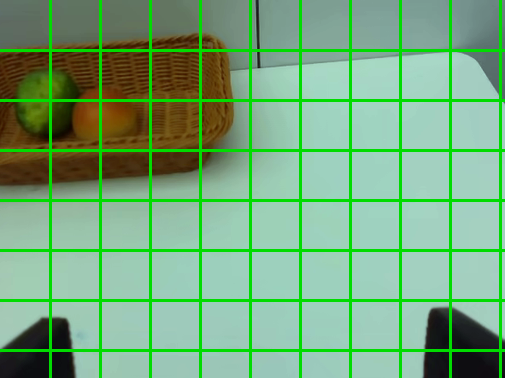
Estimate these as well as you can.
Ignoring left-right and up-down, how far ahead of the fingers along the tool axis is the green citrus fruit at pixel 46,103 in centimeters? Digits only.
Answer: 40.8
